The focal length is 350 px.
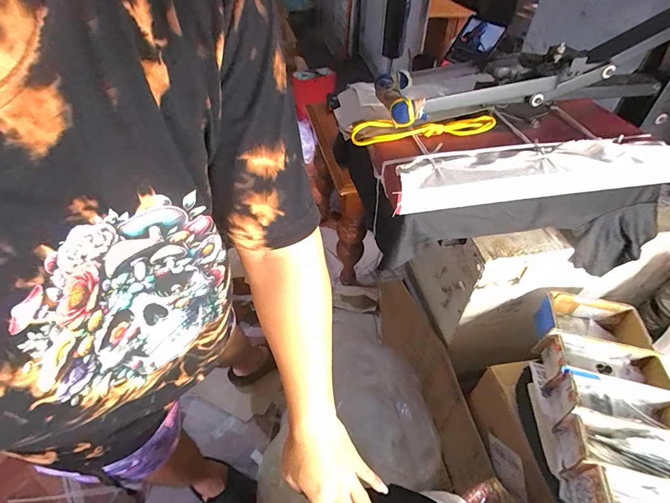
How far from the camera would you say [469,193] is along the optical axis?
55.5 cm

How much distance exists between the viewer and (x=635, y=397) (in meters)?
0.551

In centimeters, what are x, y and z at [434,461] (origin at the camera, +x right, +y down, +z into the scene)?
(22.0, 46.6, 78.2)

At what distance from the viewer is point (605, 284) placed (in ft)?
2.345

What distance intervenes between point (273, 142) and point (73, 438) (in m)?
0.397

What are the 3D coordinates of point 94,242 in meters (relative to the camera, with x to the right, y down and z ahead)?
(-0.151, -0.005, 0.222)

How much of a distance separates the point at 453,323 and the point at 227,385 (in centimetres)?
80.5

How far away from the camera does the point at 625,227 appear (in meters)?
0.633

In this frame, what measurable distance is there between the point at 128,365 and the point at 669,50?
0.986 metres

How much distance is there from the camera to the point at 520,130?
0.639 m

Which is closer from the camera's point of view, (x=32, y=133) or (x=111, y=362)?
(x=32, y=133)

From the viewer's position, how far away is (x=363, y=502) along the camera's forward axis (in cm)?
44.4

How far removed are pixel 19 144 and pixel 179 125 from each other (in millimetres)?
78

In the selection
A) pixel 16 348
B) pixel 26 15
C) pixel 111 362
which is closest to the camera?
pixel 26 15

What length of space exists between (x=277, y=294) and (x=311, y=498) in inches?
10.01

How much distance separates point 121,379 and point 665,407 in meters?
0.755

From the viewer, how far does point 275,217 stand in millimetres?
304

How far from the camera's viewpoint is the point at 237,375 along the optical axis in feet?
3.924

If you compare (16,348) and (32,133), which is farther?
(16,348)

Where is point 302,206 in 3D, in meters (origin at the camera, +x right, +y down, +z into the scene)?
(-0.029, -0.041, 0.317)

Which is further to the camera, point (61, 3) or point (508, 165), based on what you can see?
point (508, 165)

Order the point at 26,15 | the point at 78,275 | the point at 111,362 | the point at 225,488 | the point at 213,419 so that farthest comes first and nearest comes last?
1. the point at 213,419
2. the point at 225,488
3. the point at 111,362
4. the point at 78,275
5. the point at 26,15

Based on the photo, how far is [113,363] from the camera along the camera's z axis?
283 mm
